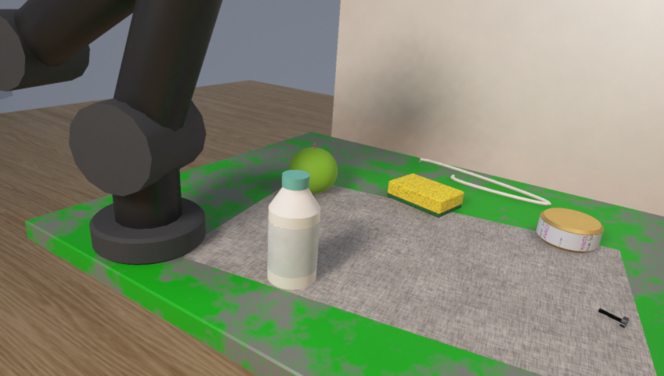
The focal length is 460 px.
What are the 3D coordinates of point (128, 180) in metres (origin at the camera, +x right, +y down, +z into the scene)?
(-0.226, -0.008, 0.513)

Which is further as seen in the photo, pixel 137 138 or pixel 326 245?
pixel 326 245

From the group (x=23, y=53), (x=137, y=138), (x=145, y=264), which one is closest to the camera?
(x=137, y=138)

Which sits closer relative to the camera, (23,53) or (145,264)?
(145,264)

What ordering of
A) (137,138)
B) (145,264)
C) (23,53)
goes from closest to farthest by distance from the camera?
(137,138) → (145,264) → (23,53)

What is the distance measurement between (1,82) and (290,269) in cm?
47.7

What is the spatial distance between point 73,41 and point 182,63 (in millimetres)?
204

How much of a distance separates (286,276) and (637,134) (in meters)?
0.77

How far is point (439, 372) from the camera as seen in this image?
1.376ft

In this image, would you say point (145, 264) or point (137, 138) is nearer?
point (137, 138)

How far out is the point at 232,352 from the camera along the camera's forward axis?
1.475 feet

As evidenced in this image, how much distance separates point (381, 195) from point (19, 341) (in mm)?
1407

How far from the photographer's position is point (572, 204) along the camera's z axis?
0.82 metres

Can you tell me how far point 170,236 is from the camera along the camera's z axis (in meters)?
0.55

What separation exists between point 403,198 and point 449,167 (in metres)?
0.24

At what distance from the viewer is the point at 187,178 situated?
0.81 m

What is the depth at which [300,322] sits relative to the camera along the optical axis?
18.57 inches

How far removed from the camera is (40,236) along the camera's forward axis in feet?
2.03

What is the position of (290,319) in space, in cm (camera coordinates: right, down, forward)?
(-4.2, 13.5, 47.5)

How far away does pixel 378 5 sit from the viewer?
3.602ft

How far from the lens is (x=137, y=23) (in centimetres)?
46.7

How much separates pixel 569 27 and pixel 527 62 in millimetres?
97

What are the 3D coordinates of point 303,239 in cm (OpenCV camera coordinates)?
(-3.1, 5.6, 50.2)
